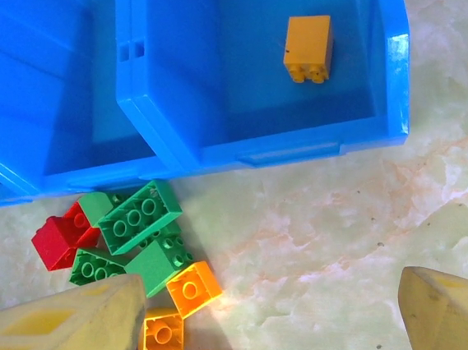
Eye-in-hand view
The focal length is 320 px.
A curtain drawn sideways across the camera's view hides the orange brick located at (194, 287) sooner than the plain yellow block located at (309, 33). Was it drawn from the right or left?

left

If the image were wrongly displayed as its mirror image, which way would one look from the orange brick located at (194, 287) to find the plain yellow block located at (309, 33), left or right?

left

